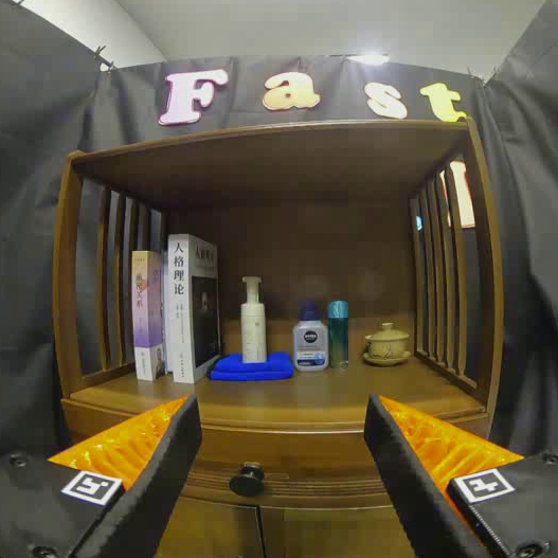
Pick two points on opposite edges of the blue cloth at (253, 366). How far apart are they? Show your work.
Actual size ≈ 12.7 cm
Endpoints: (211, 369), (290, 365)
Size in the image = √((290 − 211)² + (369 − 365)²) = 79 px
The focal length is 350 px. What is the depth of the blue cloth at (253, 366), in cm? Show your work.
Depth = focal length × actual size / size in the image = 350 × 12.7 / 79 = 56.3 cm
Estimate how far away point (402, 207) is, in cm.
69.4
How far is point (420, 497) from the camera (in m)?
0.071
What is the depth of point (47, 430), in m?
0.694
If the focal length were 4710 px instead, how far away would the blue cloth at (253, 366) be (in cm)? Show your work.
Depth = focal length × actual size / size in the image = 4710 × 12.7 / 79 = 757.2 cm
